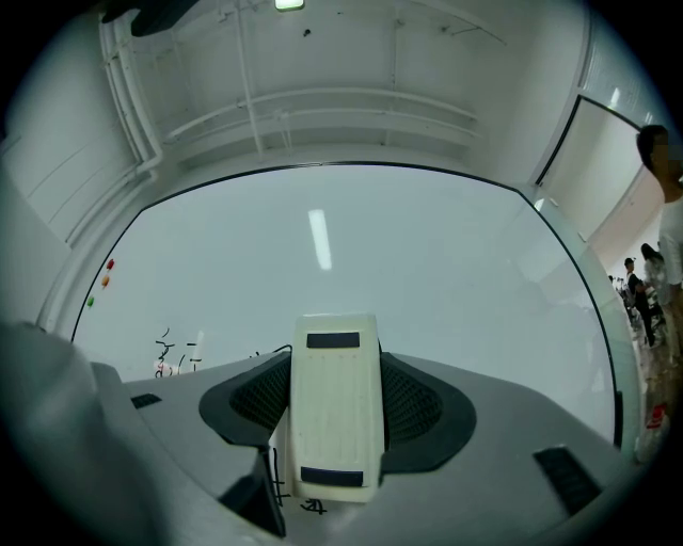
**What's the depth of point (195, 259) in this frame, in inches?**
Roughly 6.7 inches from the viewpoint.

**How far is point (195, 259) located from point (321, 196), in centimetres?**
Just about 19.8 centimetres.

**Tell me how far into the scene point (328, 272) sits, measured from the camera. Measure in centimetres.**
Maybe 15.3 centimetres.

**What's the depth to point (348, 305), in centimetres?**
Roughly 13.4 centimetres.

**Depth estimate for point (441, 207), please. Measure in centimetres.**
21.4 centimetres from the camera.

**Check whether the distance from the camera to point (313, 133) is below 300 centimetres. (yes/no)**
Yes.

